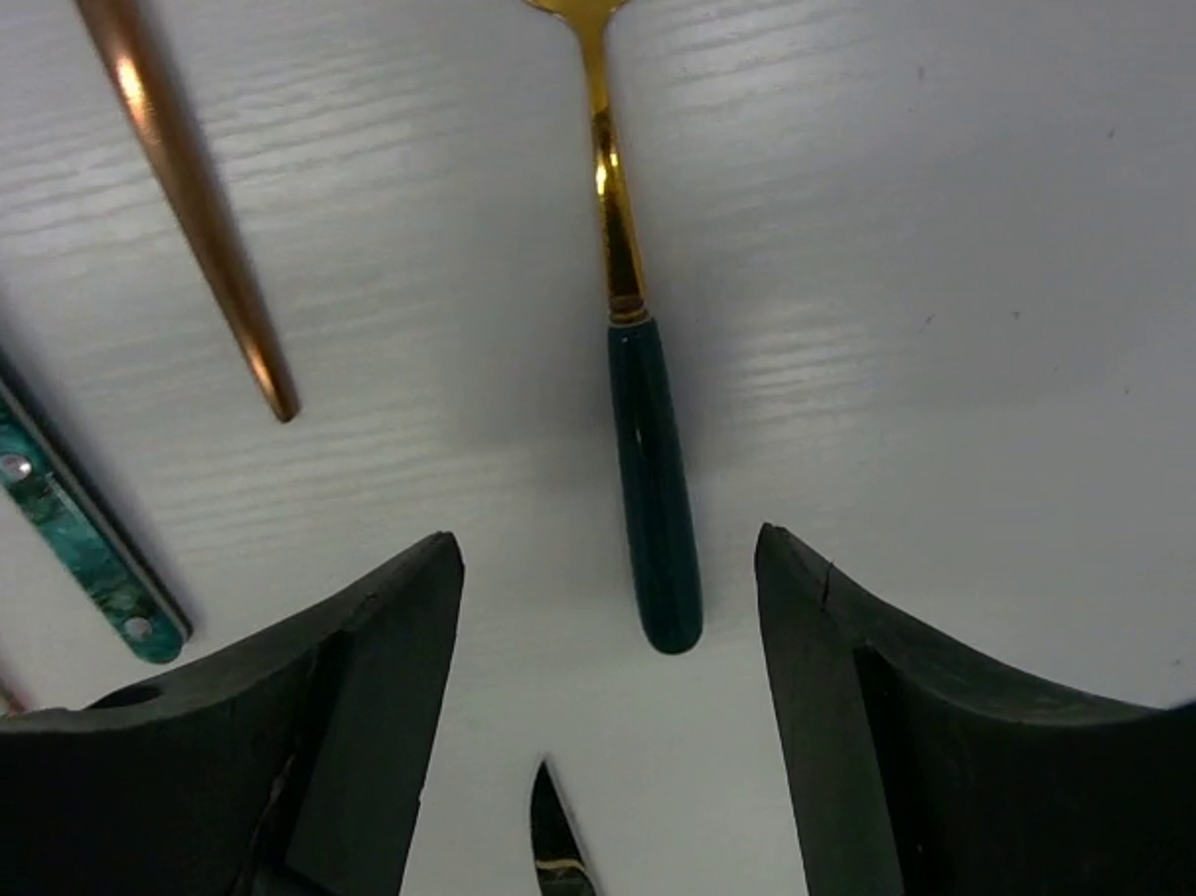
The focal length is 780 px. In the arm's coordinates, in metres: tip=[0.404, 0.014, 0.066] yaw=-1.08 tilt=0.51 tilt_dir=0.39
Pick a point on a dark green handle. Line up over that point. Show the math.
Dark green handle: pixel (652, 498)
Spot straight below the gripper: (605, 477)
Offset right in the picture ≈ 0.010 m
Offset up in the picture ≈ -0.002 m
Picture right, in the arm's axes = (cos(yaw), sin(yaw)) = (cos(-1.08), sin(-1.08)) = (0.471, -0.882)
Picture up, in the arm's axes = (-sin(yaw), cos(yaw)) = (0.882, 0.471)
Move = offset right × picture right + offset up × picture up = 0.010 × (0.471, -0.882) + (-0.002) × (0.882, 0.471) = (0.003, -0.010) m
Goal = tip + move = (0.404, 0.014) + (0.003, -0.010) = (0.407, 0.004) m
Length of the move = √(0.003² + (-0.010)²) = 0.010 m
Lined up before moving (within 0.02 m)? 0.010 < 0.02, so yes
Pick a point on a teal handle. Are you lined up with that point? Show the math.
Teal handle: pixel (79, 537)
Spot straight below the gripper: (605, 477)
Offset right in the picture ≈ -0.118 m
Offset up in the picture ≈ -0.008 m
Picture right, in the arm's axes = (cos(yaw), sin(yaw)) = (cos(-1.08), sin(-1.08)) = (0.471, -0.882)
Picture up, in the arm's axes = (-sin(yaw), cos(yaw)) = (0.882, 0.471)
Move = offset right × picture right + offset up × picture up = -0.118 × (0.471, -0.882) + (-0.008) × (0.882, 0.471) = (-0.063, 0.100) m
Goal = tip + move = (0.404, 0.014) + (-0.063, 0.100) = (0.341, 0.114) m
Length of the move = √((-0.063)² + 0.100²) = 0.118 m
Lined up (within 0.02 m)? 0.118 ≥ 0.02, so no
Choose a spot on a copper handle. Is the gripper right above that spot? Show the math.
Copper handle: pixel (188, 182)
Spot straight below the gripper: (605, 477)
Offset right in the picture ≈ -0.076 m
Offset up in the picture ≈ 0.067 m
Picture right, in the arm's axes = (cos(yaw), sin(yaw)) = (cos(-1.08), sin(-1.08)) = (0.471, -0.882)
Picture up, in the arm's axes = (-sin(yaw), cos(yaw)) = (0.882, 0.471)
Move = offset right × picture right + offset up × picture up = -0.076 × (0.471, -0.882) + 0.067 × (0.882, 0.471) = (0.023, 0.099) m
Goal = tip + move = (0.404, 0.014) + (0.023, 0.099) = (0.427, 0.113) m
Length of the move = √(0.023² + 0.099²) = 0.102 m
Lined up (within 0.02 m)? 0.102 ≥ 0.02, so no
